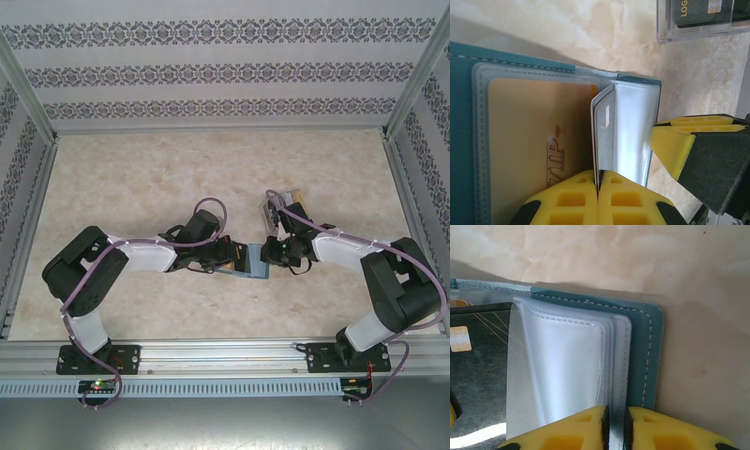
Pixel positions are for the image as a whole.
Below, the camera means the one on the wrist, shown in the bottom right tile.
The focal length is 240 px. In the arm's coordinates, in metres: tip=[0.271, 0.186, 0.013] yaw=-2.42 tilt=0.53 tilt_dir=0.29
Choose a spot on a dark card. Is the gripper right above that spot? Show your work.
Dark card: pixel (475, 385)
Spot straight below the gripper: (618, 417)
Gap right in the image: about -0.065 m
Gap up in the image: about 0.005 m
Image right, in the arm's axes = (cos(yaw), sin(yaw)) = (cos(-2.42), sin(-2.42)) = (-0.751, -0.661)
Image up, in the arm's axes = (-sin(yaw), cos(yaw)) = (0.661, -0.751)
Move = gap right * image right + gap up * image up = -0.065 * (-0.751, -0.661) + 0.005 * (0.661, -0.751) = (0.052, 0.039) m
New position = tip + move = (0.271, 0.186) + (0.052, 0.039) = (0.323, 0.225) m
Length of the move = sqrt(0.052^2 + 0.039^2) = 0.065 m
Lined up (within 0.02 m)? 0.065 >= 0.02, so no
